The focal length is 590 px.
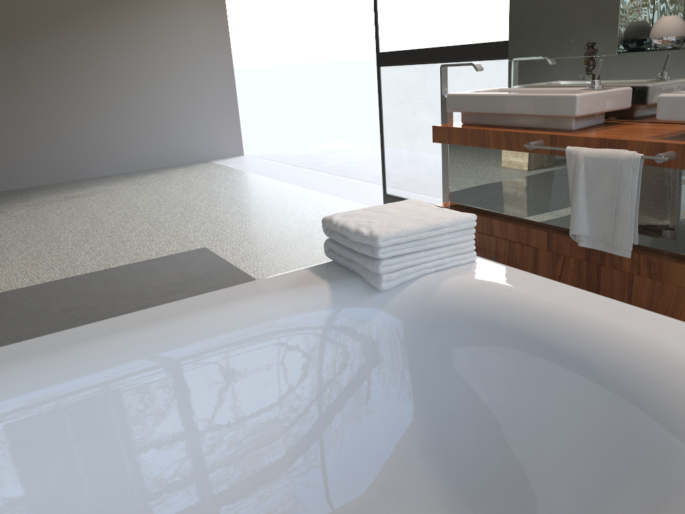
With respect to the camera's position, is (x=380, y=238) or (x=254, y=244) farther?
(x=254, y=244)

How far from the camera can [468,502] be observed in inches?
50.7

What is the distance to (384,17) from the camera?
6449 millimetres

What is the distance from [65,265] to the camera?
353 centimetres

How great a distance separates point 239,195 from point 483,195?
112 inches

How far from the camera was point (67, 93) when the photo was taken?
6365 millimetres

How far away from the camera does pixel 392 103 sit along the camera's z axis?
6.71m

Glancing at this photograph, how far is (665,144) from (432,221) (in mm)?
999

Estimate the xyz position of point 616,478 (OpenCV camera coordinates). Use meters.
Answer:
(0.49, 0.40, 1.05)

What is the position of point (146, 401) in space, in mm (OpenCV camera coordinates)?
(-411, 316, 1245)

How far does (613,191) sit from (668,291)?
40 centimetres

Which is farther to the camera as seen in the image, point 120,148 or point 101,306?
point 120,148

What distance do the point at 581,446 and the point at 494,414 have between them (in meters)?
0.22

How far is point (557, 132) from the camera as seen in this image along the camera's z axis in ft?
7.79

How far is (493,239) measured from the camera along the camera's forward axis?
8.96 ft

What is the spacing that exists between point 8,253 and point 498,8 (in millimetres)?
4388

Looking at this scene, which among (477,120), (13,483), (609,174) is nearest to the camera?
(13,483)

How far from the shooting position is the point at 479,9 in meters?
5.50

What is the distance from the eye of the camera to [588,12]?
2.57 metres

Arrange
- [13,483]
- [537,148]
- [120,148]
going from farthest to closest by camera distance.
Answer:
1. [120,148]
2. [537,148]
3. [13,483]

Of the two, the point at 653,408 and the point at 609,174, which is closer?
the point at 653,408

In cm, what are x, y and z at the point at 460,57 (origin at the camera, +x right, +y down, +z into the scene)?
(68, -111, 341)

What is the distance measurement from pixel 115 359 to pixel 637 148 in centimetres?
179
